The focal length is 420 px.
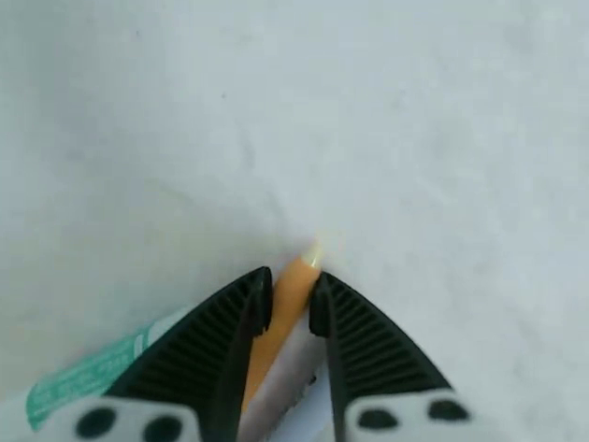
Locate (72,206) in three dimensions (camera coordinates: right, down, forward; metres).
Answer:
(-0.073, -0.005, 0.141)

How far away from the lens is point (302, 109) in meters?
0.122

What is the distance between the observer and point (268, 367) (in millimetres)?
140

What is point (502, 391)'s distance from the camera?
131 millimetres

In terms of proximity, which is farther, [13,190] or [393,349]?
[13,190]

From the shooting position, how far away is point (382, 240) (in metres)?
0.127

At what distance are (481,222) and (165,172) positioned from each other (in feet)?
0.317

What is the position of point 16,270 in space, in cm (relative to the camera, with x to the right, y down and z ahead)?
(-9.7, 1.7, 14.9)

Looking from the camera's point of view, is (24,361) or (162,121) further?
(24,361)

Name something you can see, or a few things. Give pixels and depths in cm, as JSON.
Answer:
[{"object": "orange pen", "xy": [286, 300], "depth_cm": 13.0}]

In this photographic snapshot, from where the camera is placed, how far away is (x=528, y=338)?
0.127 metres

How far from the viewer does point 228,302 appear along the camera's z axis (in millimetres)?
113

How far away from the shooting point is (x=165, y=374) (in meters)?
0.090

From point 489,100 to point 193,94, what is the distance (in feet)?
0.277

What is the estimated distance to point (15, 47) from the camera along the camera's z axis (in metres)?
0.131

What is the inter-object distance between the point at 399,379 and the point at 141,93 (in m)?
0.107

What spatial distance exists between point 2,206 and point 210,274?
0.075m
